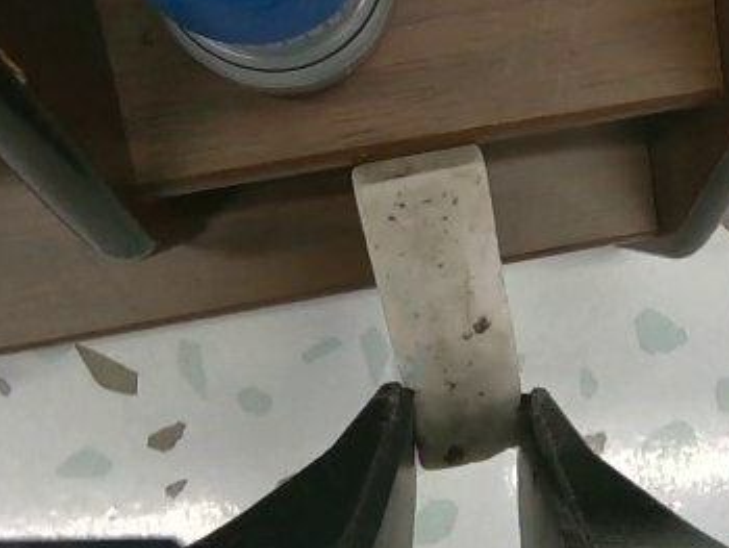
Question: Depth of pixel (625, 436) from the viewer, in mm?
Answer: 215 millimeters

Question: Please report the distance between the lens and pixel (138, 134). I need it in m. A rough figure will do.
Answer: 0.13 meters

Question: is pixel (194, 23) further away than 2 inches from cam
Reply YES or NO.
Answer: YES

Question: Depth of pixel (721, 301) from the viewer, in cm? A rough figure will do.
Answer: 21 centimeters

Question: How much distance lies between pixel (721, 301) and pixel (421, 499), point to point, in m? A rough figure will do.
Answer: 0.10 meters

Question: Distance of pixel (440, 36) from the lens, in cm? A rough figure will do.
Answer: 13 centimeters

